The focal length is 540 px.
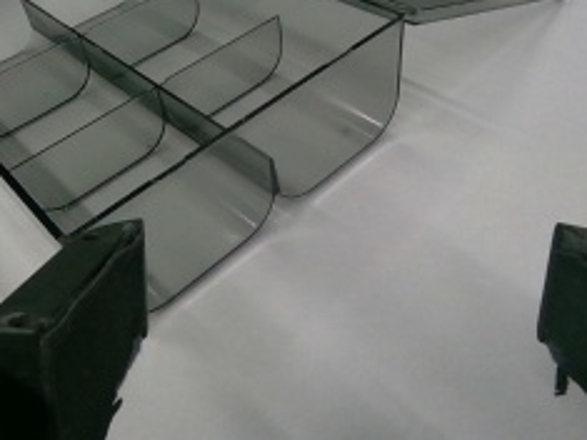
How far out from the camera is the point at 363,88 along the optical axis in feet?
0.571

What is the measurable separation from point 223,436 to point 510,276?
0.090 metres

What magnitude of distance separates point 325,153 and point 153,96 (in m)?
0.065

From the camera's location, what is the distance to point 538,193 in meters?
0.175

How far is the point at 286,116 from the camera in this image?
15.3 centimetres

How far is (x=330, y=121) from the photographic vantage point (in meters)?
0.170

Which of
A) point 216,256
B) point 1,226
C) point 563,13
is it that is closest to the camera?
point 216,256

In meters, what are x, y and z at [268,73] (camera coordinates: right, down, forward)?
(-0.011, -0.061, 0.226)

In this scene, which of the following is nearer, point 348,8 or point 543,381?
point 543,381

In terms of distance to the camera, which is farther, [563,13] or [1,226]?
[563,13]

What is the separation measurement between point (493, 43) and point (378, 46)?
3.64 inches

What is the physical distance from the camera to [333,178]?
0.620 feet

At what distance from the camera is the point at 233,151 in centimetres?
14.4

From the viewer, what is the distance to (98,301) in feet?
0.239

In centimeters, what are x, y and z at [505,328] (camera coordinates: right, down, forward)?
(5.6, 2.9, 14.5)

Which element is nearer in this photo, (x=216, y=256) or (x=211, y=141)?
(x=211, y=141)

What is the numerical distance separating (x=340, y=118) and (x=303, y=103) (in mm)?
22

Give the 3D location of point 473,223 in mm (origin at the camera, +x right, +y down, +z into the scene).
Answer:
(56, 1, 170)

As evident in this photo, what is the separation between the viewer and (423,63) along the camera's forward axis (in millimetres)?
229

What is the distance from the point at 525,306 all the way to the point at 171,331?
0.324ft

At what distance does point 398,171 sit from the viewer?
7.41 inches

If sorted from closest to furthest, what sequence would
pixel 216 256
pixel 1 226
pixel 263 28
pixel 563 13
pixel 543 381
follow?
pixel 543 381, pixel 216 256, pixel 1 226, pixel 263 28, pixel 563 13

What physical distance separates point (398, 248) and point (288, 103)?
5.5 cm
